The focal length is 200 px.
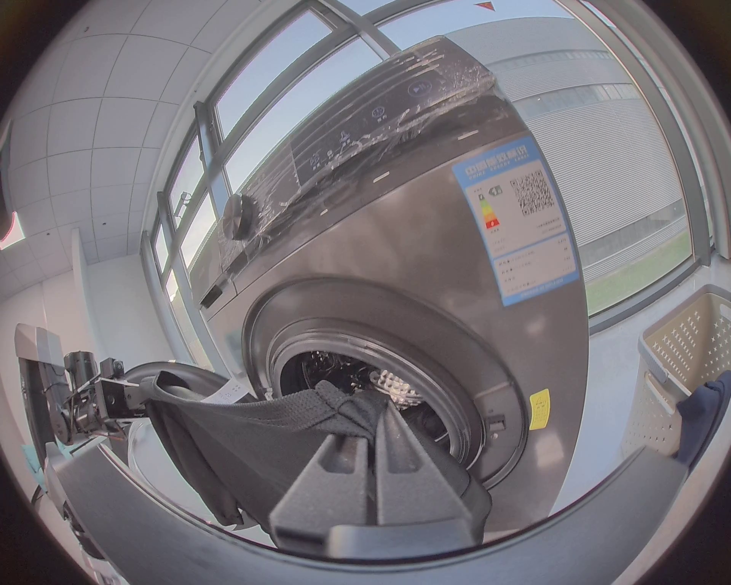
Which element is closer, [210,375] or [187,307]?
[210,375]

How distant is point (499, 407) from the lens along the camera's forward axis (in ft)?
0.52

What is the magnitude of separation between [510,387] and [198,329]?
10.152 feet

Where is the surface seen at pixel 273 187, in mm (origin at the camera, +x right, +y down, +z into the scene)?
(-99, -111, 184)

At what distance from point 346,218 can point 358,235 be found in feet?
0.06

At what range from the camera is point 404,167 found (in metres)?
0.13

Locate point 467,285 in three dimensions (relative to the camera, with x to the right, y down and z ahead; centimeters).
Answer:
(7.7, -0.5, 14.1)

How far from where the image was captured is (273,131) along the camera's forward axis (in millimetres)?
1027

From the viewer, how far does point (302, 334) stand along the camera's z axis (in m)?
0.24

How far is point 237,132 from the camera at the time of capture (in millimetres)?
1091

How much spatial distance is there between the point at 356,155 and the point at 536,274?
0.537 ft

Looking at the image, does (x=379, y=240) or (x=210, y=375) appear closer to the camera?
(x=379, y=240)

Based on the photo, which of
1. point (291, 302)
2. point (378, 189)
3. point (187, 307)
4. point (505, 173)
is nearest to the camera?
point (505, 173)

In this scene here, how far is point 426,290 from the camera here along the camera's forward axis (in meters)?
0.16

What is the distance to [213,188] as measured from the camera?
123.5 centimetres

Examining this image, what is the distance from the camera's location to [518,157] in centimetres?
10.0

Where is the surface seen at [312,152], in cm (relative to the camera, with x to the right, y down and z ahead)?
(-4.9, -12.7, 15.4)

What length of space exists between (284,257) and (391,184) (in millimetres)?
134

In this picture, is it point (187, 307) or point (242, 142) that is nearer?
point (242, 142)

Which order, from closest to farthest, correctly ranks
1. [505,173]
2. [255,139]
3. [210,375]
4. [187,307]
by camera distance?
[505,173]
[210,375]
[255,139]
[187,307]

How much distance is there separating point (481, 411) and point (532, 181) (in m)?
0.21

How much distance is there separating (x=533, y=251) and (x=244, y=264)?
307mm

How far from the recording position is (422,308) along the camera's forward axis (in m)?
0.17
